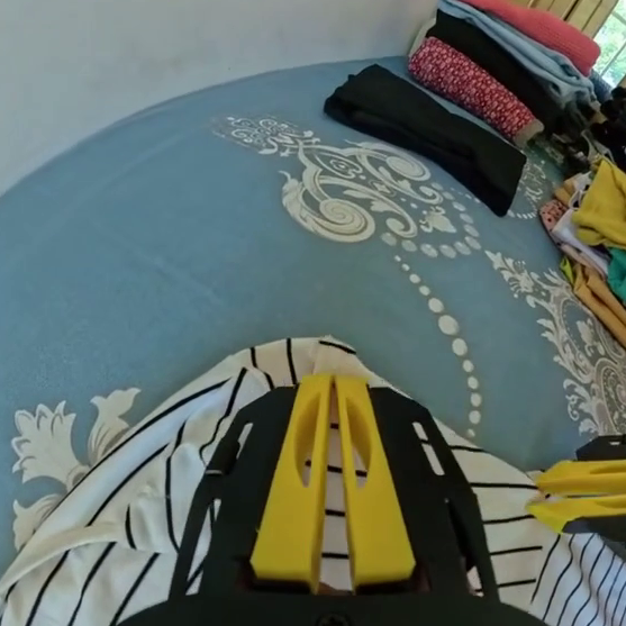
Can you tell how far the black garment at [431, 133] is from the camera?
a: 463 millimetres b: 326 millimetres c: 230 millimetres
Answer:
a: 463 millimetres
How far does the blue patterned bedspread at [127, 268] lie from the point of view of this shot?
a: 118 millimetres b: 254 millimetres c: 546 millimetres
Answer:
b: 254 millimetres
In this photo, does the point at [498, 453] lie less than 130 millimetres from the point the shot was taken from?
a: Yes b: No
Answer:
b: No
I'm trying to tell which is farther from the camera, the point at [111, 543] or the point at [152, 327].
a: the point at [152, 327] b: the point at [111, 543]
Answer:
a: the point at [152, 327]
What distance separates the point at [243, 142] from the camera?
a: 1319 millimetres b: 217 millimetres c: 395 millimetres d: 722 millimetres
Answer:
c: 395 millimetres
